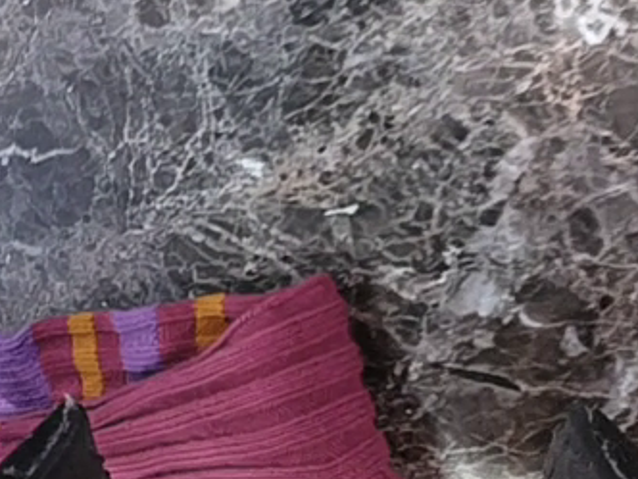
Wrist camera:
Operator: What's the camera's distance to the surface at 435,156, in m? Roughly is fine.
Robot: From the viewpoint of this photo, the surface at 435,156 is 0.18 metres away.
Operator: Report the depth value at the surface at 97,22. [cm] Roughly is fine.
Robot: The surface at 97,22 lies at roughly 22 centimetres from the camera.
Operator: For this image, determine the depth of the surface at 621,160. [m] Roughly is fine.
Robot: The distance from the camera to the surface at 621,160 is 0.15 metres.
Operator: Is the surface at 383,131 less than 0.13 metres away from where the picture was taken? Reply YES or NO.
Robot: NO
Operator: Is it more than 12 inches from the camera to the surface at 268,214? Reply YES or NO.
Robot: NO
